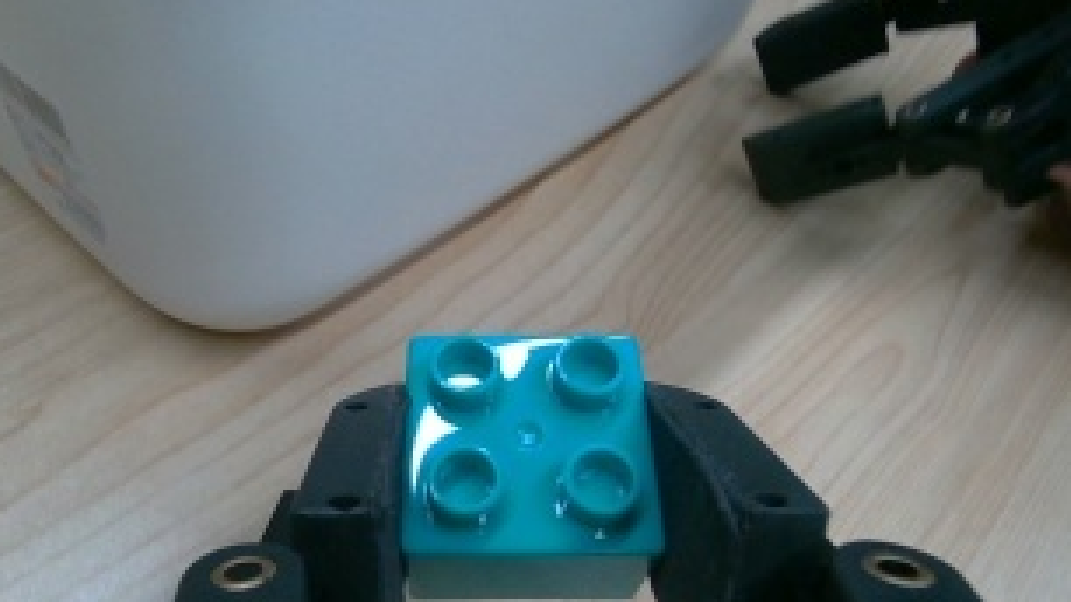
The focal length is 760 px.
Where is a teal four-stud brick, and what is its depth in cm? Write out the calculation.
Position in the image: (530, 460)
Opposite edges: (533, 337), (533, 596)
Size in the image = 596 − 337 = 259 px
Real size ≈ 3.5 cm
Distance from the camera = focal length × real size ÷ size in the image = 760 × 3.5 ÷ 259 = 10.3 cm
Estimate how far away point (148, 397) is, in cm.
17.6
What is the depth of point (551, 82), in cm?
19.0
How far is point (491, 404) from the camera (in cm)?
10.1
